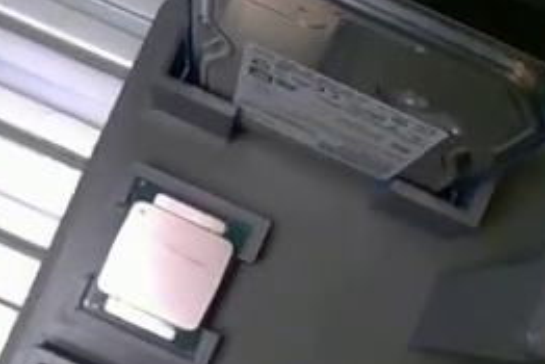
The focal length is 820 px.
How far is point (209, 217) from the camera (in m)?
0.31
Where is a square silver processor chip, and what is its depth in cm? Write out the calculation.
Location: (163, 271)
Edges: (114, 241), (217, 290)
Apparent span = sqrt((217 - 114)^2 + (290 - 241)^2) = 114 px
Actual span ≈ 4.3 cm
Distance from the camera = focal length * actual span / apparent span = 820 * 4.3 / 114 = 30.9 cm
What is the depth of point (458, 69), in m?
0.18
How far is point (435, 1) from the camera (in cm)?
17.5
